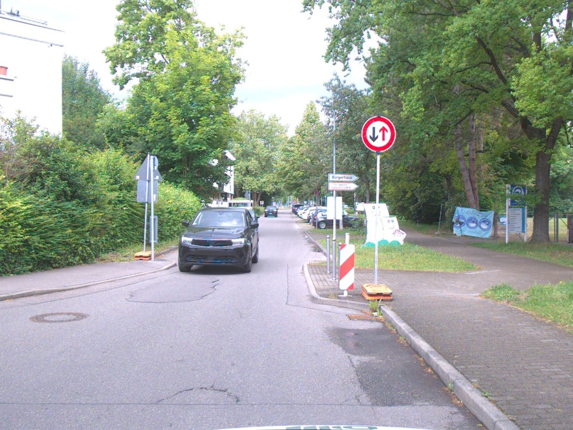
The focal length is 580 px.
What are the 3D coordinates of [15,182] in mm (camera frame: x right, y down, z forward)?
(-6365, -737, 13772)

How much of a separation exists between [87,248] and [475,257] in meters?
13.9

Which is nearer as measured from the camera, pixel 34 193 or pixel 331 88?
pixel 34 193

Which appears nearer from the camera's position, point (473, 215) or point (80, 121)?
point (80, 121)

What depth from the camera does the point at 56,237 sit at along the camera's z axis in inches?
550

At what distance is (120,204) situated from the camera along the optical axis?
1822cm

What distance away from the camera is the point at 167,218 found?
75.2 feet

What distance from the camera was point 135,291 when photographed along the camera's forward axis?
11.2 metres

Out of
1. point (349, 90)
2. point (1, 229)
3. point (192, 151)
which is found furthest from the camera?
point (192, 151)

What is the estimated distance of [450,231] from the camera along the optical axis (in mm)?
39462

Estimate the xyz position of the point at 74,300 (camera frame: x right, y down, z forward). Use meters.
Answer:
(-3.60, 1.38, 9.93)

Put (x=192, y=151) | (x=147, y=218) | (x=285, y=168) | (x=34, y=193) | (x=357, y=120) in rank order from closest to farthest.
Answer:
(x=34, y=193)
(x=147, y=218)
(x=357, y=120)
(x=192, y=151)
(x=285, y=168)

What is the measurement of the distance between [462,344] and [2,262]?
10.1 meters

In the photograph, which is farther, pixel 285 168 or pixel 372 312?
pixel 285 168

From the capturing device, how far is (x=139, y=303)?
977 centimetres

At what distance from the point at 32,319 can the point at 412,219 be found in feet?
157

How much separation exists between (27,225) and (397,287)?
8.24 m

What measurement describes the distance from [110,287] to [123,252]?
5.98 meters

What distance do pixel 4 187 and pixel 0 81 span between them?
7.84m

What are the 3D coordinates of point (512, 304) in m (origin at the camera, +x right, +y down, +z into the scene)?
(3.55, 1.33, 8.98)

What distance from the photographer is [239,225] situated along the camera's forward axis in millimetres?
15391

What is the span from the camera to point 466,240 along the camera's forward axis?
32.5 m

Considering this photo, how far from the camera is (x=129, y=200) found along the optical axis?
18567 mm
